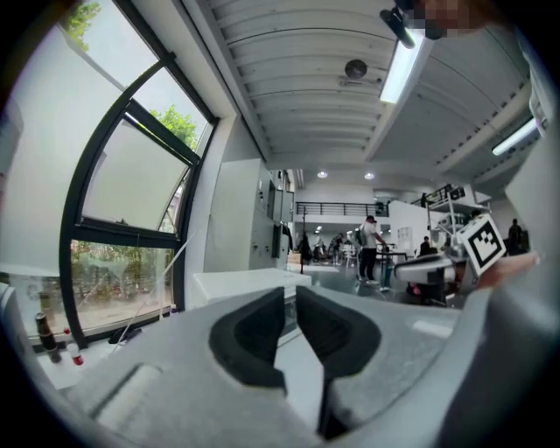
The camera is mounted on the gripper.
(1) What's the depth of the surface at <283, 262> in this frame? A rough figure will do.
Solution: about 2.0 meters
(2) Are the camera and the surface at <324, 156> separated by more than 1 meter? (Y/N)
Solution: Y
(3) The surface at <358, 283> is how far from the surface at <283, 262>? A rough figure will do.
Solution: about 1.9 meters
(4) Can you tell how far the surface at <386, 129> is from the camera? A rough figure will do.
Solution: about 1.3 meters
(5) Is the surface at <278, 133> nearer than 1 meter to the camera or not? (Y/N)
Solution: N
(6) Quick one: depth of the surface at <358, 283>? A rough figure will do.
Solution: about 2.6 meters
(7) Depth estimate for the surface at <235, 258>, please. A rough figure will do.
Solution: about 0.9 meters
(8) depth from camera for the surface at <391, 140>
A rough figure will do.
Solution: about 1.6 meters
